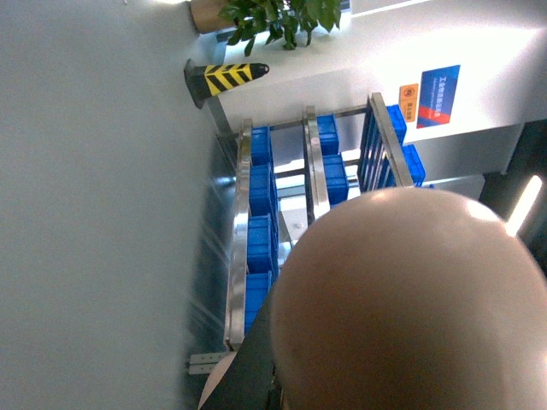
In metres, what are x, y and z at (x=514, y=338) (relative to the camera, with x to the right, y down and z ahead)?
(0.041, 0.022, 0.061)

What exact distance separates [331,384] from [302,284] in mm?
20

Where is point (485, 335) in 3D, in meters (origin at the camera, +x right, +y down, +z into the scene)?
(0.035, 0.022, 0.061)

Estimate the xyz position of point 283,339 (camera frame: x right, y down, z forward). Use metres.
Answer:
(0.000, 0.027, 0.074)

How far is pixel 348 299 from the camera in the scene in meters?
0.068

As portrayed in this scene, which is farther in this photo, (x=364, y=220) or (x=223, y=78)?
(x=223, y=78)

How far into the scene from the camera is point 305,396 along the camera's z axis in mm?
70

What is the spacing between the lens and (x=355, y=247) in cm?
7.2

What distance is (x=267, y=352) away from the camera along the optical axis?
80mm

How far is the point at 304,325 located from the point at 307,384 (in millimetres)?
12

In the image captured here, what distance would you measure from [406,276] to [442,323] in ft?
0.033

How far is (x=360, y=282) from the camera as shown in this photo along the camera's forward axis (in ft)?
0.222

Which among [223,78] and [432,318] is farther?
[223,78]

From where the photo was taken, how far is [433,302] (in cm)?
6.3

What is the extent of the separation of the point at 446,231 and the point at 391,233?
0.036 ft

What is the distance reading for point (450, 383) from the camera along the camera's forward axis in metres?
0.060

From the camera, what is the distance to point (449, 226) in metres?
0.072

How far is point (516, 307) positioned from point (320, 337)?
37 millimetres

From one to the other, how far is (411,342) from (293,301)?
0.96 inches

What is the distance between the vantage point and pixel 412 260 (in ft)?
0.221
